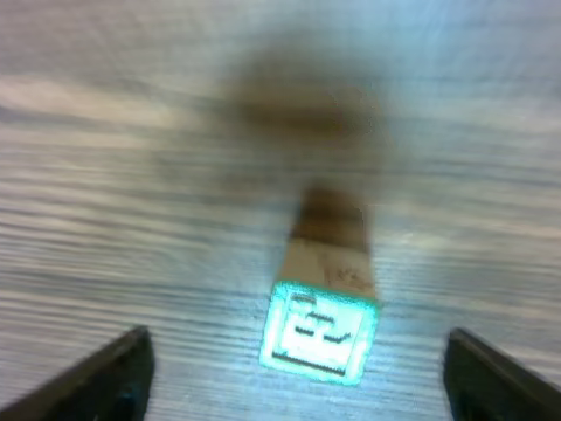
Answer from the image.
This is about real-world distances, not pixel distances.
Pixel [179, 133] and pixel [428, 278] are 0.10 metres apart.
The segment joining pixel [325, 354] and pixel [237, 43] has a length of 0.09 metres.
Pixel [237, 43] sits 0.12 metres from the camera.
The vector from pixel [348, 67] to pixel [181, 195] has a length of 0.07 metres.
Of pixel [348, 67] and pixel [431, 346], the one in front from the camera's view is pixel [348, 67].
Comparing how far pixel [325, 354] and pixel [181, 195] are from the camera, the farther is pixel [181, 195].
